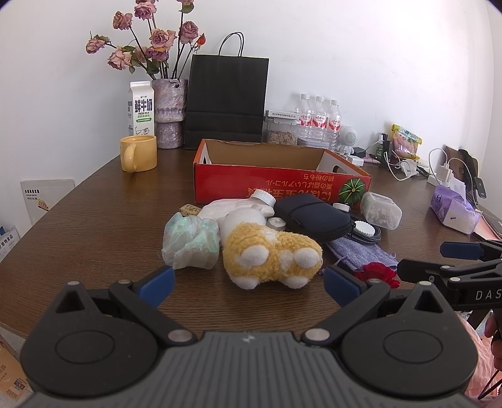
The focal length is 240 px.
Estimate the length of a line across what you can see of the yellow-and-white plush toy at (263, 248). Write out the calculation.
Actual size ≈ 9.7 cm
Endpoints: (223, 249), (320, 247)
Size in pixels = √((320 - 223)² + (249 - 247)²) = 97 px
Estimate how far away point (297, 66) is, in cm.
76.3
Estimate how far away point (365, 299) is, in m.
0.078
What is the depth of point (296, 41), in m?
0.714
